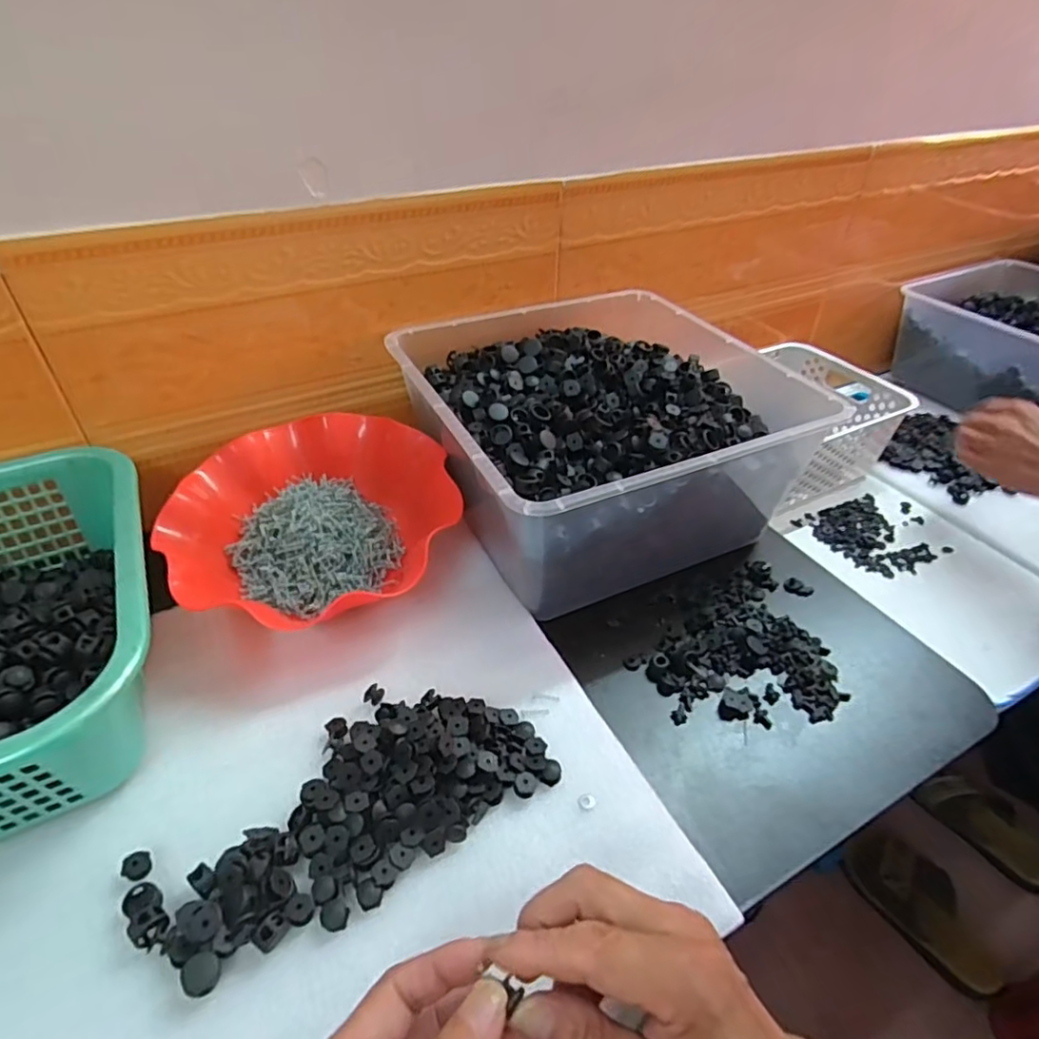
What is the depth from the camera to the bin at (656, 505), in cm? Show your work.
Edges: (474, 535), (840, 398)
Real size across the view: about 35.9 cm
Size in pixels = sqrt((840 - 474)^2 + (535 - 398)^2) = 391 px
Focal length: about 610 px
Distance from the camera = focal length * real size / size in pixels = 610 * 35.9 / 391 = 56.0 cm
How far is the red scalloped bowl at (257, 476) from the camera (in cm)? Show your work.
Edges: (167, 584), (456, 483)
Real size across the view: about 25.4 cm
Size in pixels = sqrt((456 - 167)^2 + (584 - 483)^2) = 306 px
Distance from the camera = focal length * real size / size in pixels = 610 * 25.4 / 306 = 50.6 cm
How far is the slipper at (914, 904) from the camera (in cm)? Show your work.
Edges: (854, 838), (1004, 988)
Real size across the view: about 34.8 cm
Size in pixels = sqrt((1004 - 854)^2 + (988 - 838)^2) = 212 px
Distance from the camera = focal length * real size / size in pixels = 610 * 34.8 / 212 = 100.1 cm
